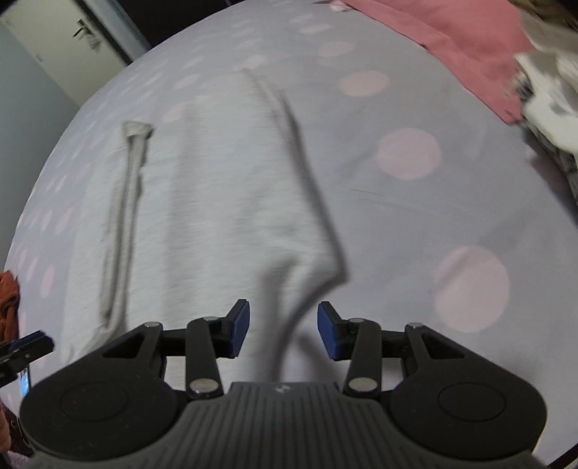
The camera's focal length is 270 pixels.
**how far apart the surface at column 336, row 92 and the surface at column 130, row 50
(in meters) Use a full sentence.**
distance from the surface at column 336, row 92 to the surface at column 130, row 50 is roughly 2.396 m

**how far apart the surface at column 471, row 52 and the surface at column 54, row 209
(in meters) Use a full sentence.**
distance from the surface at column 471, row 52 to the surface at column 54, row 209 is roughly 0.955 m

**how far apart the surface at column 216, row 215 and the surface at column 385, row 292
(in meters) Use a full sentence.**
distance from the surface at column 216, row 215 to the surface at column 385, row 292 is roughly 0.160 m

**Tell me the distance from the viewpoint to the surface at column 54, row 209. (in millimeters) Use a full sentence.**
The surface at column 54, row 209 has a depth from the camera of 532 mm.

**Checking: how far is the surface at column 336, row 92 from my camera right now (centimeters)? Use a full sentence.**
Along the camera's viewing axis, the surface at column 336, row 92 is 31.8 cm out.

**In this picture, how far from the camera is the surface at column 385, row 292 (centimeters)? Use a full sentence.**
The z-distance from the camera to the surface at column 385, row 292 is 19.3 cm.

